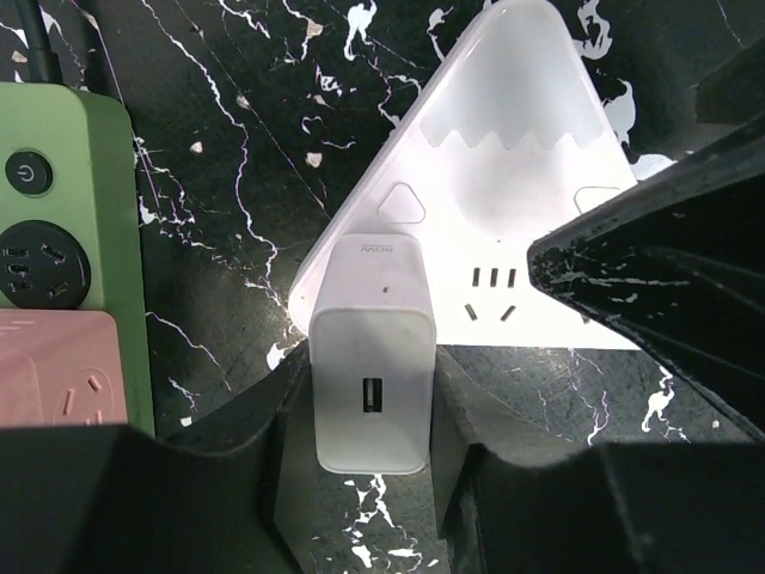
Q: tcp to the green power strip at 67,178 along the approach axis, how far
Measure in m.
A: 0.057 m
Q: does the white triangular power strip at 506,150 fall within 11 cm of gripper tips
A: yes
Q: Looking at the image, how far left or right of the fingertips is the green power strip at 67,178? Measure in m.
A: left by 0.113 m
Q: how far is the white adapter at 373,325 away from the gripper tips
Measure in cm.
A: 3.8 cm
